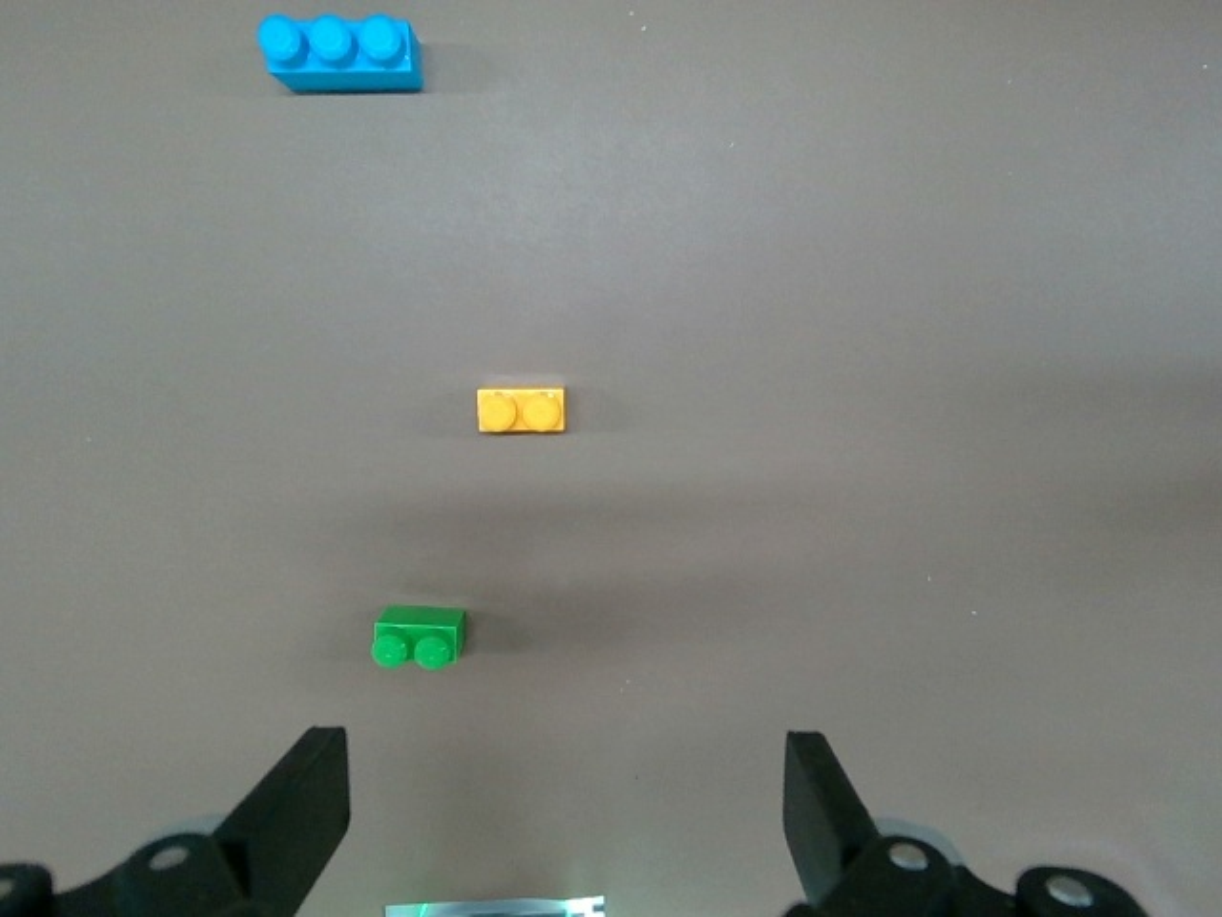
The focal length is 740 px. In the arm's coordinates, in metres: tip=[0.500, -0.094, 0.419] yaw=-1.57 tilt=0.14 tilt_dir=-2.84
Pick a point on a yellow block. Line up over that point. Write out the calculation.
Yellow block: at (503, 409)
Where the gripper would land: (580, 425)
Error right in the picture ≈ -0.054 m
Error up in the picture ≈ 0.021 m
Picture right, in the arm's axes = (cos(yaw), sin(yaw)) = (cos(-1.57), sin(-1.57)) = (0.001, -1.000)
Picture up, in the arm's axes = (-sin(yaw), cos(yaw)) = (1.000, 0.001)
Move = error right × picture right + error up × picture up = -0.054 × (0.001, -1.000) + 0.021 × (1.000, 0.001) = (0.021, 0.054) m
Target = tip + move = (0.500, -0.094) + (0.021, 0.054) = (0.521, -0.040) m
Distance to move = √(0.021² + 0.054²) = 0.058 m
Lined up to begin with (within 0.02 m)? 0.058 ≥ 0.02, so no
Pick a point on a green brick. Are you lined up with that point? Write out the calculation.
Green brick: at (426, 635)
Where the gripper would land: (580, 425)
Error right in the picture ≈ -0.122 m
Error up in the picture ≈ -0.152 m
Picture right, in the arm's axes = (cos(yaw), sin(yaw)) = (cos(-1.57), sin(-1.57)) = (0.001, -1.000)
Picture up, in the arm's axes = (-sin(yaw), cos(yaw)) = (1.000, 0.001)
Move = error right × picture right + error up × picture up = -0.122 × (0.001, -1.000) + (-0.152) × (1.000, 0.001) = (-0.152, 0.122) m
Target = tip + move = (0.500, -0.094) + (-0.152, 0.122) = (0.348, 0.028) m
Distance to move = √((-0.152)² + 0.122²) = 0.195 m
Lined up (within 0.02 m)? 0.195 ≥ 0.02, so no
